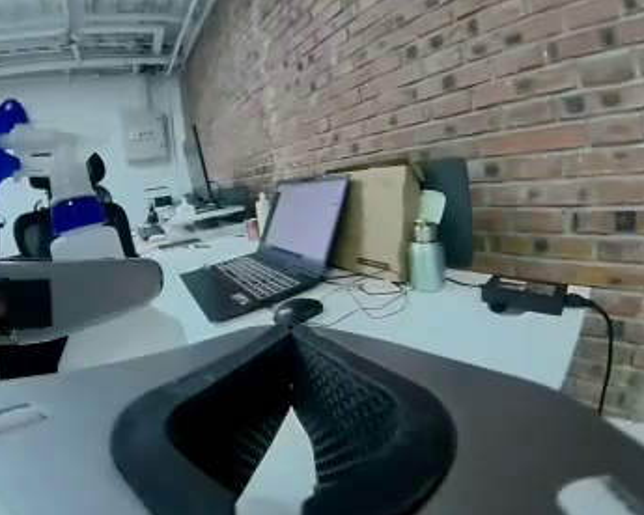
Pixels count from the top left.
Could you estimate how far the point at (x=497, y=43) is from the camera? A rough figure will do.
Approximately 45 cm
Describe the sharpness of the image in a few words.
Slightly soft and blurry
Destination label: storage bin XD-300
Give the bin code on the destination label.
XD-300
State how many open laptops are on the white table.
There is one open laptop on the table.
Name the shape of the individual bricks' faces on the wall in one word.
Rectangular
